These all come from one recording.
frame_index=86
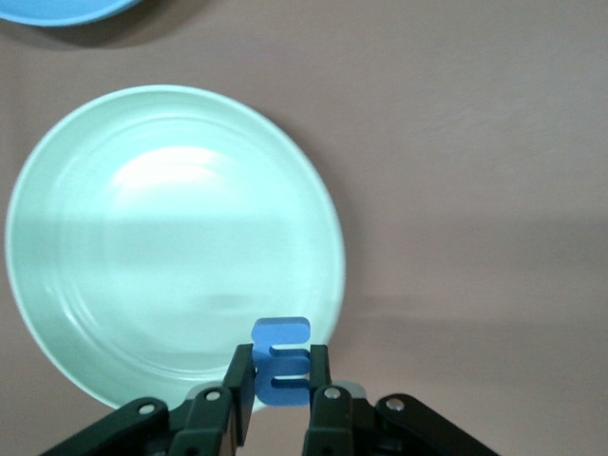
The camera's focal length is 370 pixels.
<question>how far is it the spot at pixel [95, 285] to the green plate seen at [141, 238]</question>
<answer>4.6 cm</answer>
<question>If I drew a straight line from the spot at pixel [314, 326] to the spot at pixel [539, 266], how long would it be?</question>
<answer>13.9 cm</answer>
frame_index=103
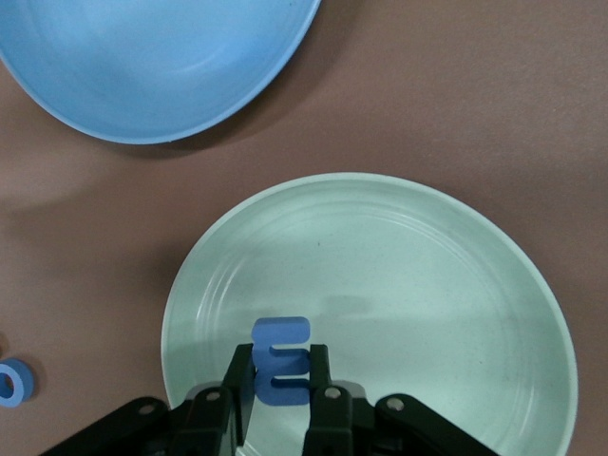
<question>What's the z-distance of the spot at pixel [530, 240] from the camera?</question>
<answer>17.6 cm</answer>
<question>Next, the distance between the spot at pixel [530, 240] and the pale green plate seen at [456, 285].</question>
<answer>4.1 cm</answer>
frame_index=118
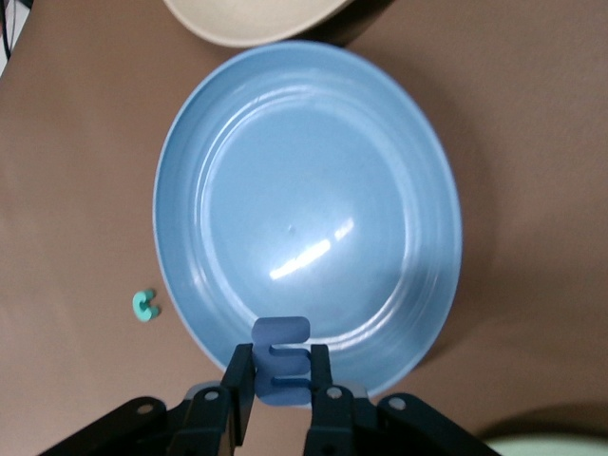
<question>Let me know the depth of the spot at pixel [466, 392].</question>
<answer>18.6 cm</answer>
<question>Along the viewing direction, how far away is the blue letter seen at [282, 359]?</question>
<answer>14.2 cm</answer>
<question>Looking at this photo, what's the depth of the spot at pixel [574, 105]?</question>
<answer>15.0 cm</answer>
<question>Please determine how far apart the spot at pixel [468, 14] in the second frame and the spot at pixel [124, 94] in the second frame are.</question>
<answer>18.4 cm</answer>
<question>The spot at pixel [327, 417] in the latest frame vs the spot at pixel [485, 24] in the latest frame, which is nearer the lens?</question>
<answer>the spot at pixel [327, 417] in the latest frame</answer>
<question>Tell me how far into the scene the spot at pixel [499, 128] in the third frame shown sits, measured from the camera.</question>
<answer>16.5 cm</answer>
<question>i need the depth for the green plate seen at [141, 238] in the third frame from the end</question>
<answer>23.3 cm</answer>
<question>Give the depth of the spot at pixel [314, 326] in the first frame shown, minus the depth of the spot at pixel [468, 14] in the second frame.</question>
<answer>5.6 cm</answer>
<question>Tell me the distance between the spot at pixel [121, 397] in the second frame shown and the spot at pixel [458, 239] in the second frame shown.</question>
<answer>23.1 cm</answer>
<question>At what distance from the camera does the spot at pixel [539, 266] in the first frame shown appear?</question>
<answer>21.7 cm</answer>
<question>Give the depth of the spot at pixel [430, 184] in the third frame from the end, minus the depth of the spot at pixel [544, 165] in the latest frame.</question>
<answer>5.9 cm</answer>
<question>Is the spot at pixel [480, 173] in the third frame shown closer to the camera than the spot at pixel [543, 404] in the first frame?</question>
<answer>yes</answer>
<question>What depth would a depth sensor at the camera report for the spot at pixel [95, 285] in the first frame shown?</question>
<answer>24.0 cm</answer>
